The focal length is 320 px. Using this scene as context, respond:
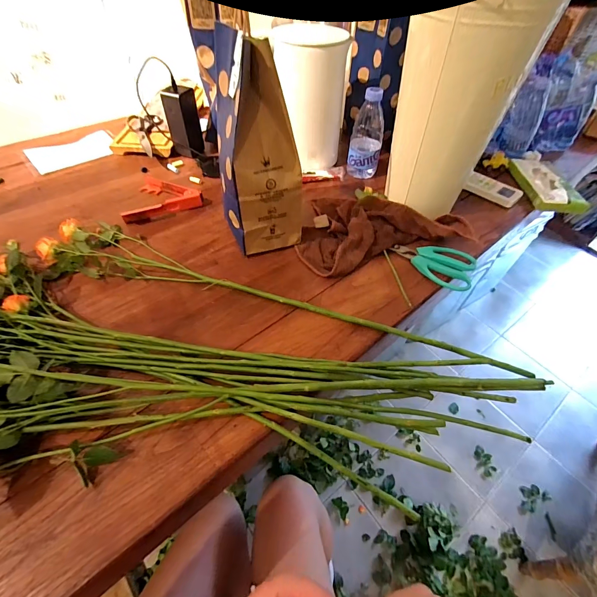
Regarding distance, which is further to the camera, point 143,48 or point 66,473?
point 143,48

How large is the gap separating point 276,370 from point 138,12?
1406 millimetres

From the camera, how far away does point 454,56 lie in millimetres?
402

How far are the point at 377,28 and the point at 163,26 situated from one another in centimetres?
93.9

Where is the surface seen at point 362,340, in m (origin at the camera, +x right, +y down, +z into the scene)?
(0.085, 0.056, 0.425)

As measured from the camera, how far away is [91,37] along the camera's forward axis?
109.1cm

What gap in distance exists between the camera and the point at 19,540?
281 millimetres

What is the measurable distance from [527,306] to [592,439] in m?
0.650

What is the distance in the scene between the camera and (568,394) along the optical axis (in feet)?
3.956

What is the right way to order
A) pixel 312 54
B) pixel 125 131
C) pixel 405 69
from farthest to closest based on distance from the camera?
pixel 125 131 > pixel 312 54 > pixel 405 69

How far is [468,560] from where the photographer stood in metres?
0.860

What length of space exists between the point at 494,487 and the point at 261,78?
1.228 metres

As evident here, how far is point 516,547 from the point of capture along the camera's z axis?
88.6 centimetres

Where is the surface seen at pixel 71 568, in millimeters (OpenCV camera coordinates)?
(-192, 227, 270)

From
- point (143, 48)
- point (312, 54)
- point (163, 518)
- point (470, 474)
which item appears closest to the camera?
point (163, 518)

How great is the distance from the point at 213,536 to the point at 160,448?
0.337m

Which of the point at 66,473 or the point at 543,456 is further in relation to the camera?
the point at 543,456

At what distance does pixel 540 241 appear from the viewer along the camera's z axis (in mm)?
1759

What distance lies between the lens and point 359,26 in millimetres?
660

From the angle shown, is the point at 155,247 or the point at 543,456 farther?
the point at 543,456

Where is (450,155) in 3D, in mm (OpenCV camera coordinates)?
(239, -225, 505)

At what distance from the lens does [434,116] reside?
1.515 ft

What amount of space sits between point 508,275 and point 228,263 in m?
1.480
